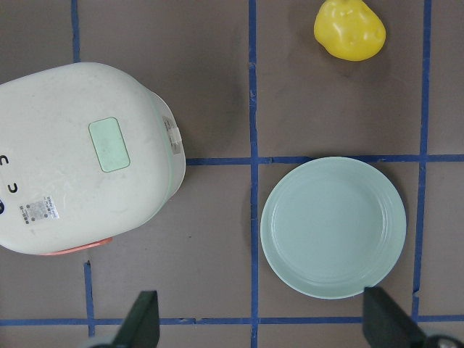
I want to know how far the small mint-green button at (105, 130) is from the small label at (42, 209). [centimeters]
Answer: 9.2 cm
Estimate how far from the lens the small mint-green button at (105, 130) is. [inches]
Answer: 11.5 in
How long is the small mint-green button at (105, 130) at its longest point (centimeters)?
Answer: 4.5 cm
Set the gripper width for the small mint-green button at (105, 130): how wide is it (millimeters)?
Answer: 26 mm
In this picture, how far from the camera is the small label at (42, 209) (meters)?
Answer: 0.300 m
